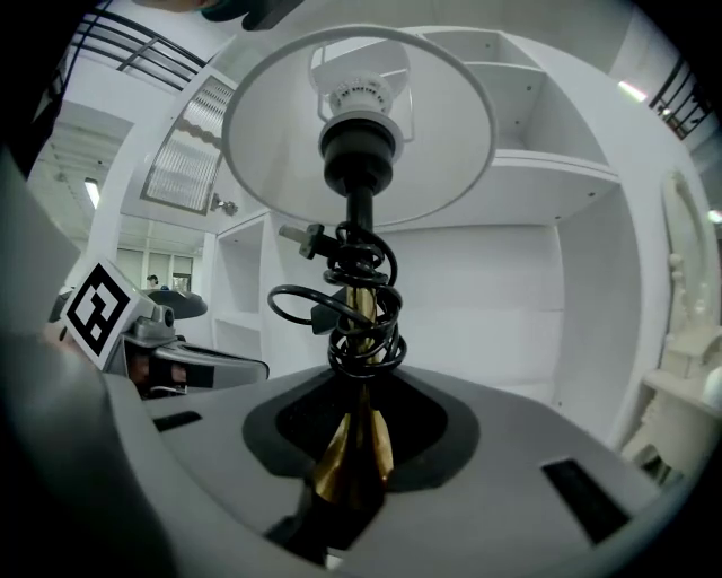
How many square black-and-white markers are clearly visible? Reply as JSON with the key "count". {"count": 1}
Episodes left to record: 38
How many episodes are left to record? 38 episodes
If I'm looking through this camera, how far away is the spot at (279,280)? It's 359 millimeters away.
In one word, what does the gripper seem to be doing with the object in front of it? Grasping
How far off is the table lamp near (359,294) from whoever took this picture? Depth: 94 millimeters.
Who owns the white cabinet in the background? Can't tell from the photo.
